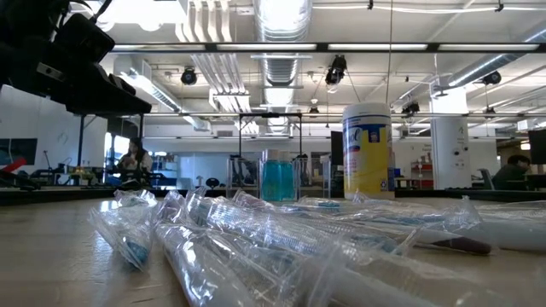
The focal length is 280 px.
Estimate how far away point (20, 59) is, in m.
0.263
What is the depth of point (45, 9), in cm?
35.3
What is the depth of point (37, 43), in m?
0.264
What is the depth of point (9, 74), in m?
0.262
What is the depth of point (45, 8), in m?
0.353
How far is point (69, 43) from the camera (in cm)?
33.4
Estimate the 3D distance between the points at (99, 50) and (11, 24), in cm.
9.1
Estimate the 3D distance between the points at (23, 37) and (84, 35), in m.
0.086
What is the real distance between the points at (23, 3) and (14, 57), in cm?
13.1
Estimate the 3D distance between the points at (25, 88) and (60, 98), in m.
0.075
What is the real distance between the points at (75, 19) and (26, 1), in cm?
6.5
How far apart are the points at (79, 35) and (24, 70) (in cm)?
9.7
